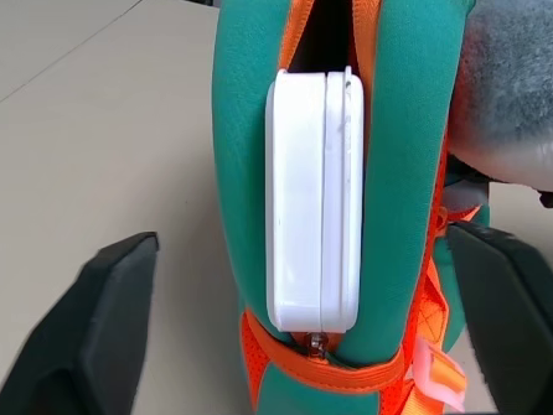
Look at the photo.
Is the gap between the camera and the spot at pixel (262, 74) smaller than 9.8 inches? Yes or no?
yes

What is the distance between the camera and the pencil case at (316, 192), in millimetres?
151 millimetres

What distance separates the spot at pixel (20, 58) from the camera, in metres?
0.55 metres

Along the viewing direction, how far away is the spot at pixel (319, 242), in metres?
0.15 metres

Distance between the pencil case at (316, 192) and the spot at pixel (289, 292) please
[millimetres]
33 millimetres

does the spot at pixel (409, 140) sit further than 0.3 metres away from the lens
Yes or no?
no

